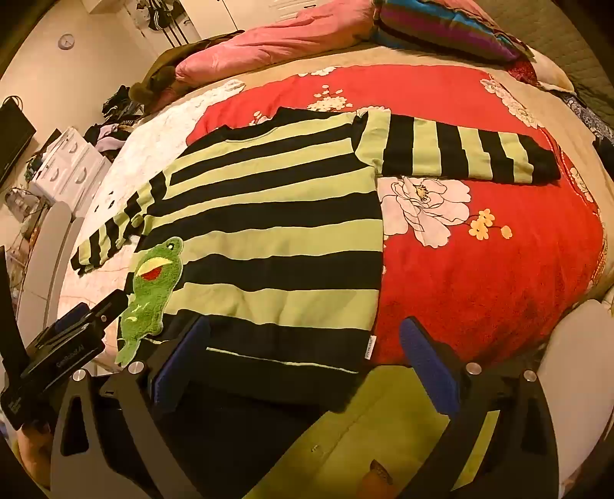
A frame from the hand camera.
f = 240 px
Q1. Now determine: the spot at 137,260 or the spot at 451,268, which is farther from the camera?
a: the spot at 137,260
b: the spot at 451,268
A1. a

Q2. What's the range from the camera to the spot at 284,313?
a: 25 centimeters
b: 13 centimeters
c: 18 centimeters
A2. a

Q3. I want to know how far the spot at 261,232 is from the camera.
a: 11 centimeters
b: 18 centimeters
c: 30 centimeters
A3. c

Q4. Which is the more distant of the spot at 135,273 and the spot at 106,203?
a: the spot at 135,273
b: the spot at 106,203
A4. b

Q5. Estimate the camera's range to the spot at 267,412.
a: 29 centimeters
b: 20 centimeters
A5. b

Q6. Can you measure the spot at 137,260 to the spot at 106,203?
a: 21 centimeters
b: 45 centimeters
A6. b

